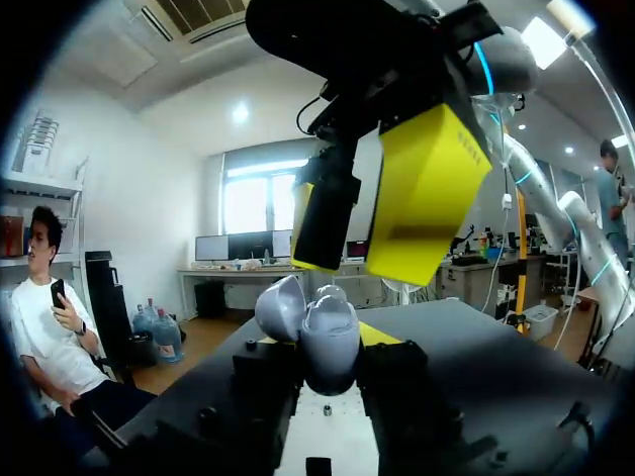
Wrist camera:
the surface at (276, 258) camera distance:
2.62 m
depth to the earbud case at (327, 340):
0.07 m
the surface at (369, 184) distance to camera:
2.80 m
